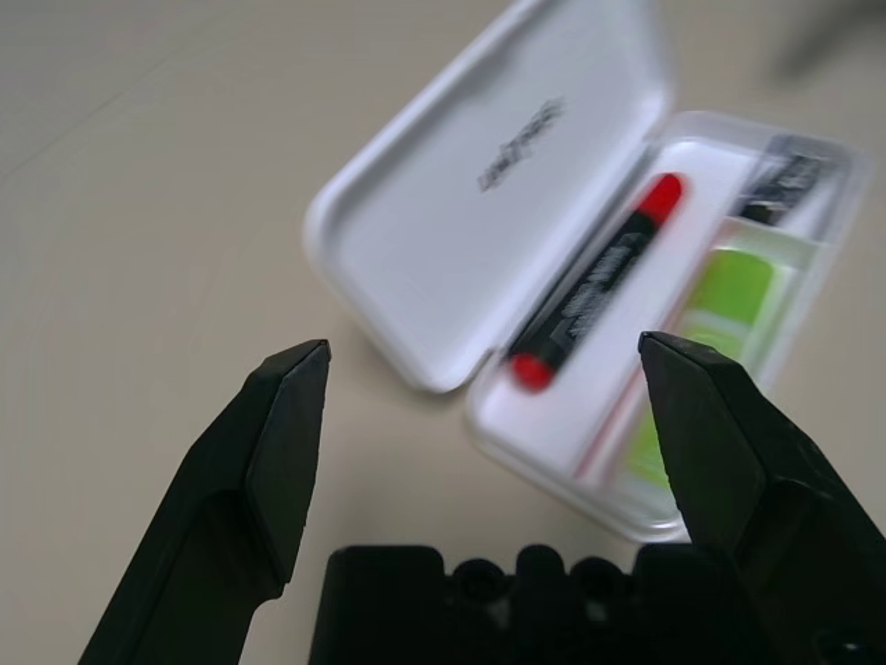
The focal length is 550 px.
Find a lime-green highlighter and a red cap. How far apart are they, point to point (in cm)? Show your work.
Lime-green highlighter: at (721, 315), depth ≈ 20.6 cm
Red cap: at (530, 370), depth ≈ 20.4 cm
Offset in the image plane ≈ 7.6 cm
Depth offset = 20.6 - 20.4 = 0.2 cm
Total distance = sqrt(offset in the image plane^2 + depth offset^2) = sqrt(7.6^2 + 0.2^2) = 7.6 cm
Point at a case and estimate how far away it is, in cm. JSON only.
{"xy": [512, 166], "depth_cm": 21.3}
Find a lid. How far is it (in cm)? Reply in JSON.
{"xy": [447, 227], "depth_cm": 19.4}
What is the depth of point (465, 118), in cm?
19.3
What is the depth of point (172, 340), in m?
0.25
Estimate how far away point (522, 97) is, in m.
0.21
